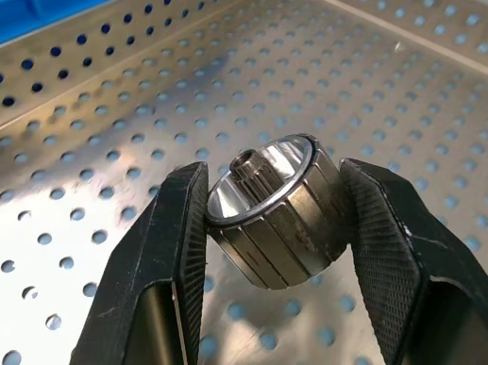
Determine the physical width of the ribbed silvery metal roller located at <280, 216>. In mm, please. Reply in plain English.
Side to side, the width of the ribbed silvery metal roller located at <280, 216> is about 34 millimeters.
